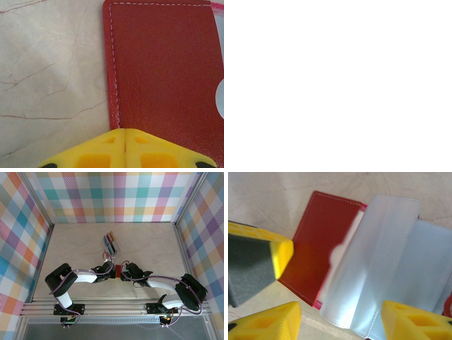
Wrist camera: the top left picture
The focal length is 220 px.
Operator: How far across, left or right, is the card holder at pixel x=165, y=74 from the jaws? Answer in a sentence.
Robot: The left/right gap between the gripper fingers and the card holder at pixel x=165, y=74 measures 0.019 m to the right.
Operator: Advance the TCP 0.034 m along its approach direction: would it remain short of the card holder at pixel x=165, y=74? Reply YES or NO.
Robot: NO.
